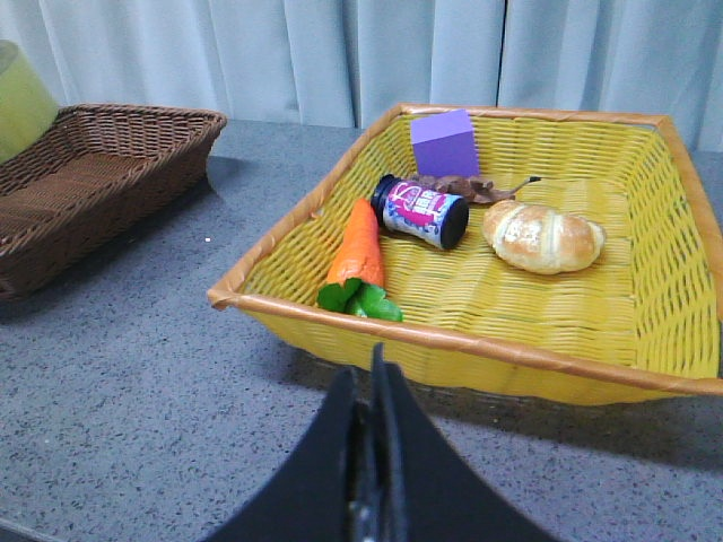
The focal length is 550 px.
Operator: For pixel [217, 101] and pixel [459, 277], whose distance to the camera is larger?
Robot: pixel [217, 101]
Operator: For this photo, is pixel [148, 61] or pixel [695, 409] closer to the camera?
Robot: pixel [695, 409]
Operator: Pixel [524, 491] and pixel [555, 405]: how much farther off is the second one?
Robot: 4.8 cm
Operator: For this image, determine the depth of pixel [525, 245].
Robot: 42.8 cm
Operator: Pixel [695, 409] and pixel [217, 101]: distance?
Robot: 74.7 cm
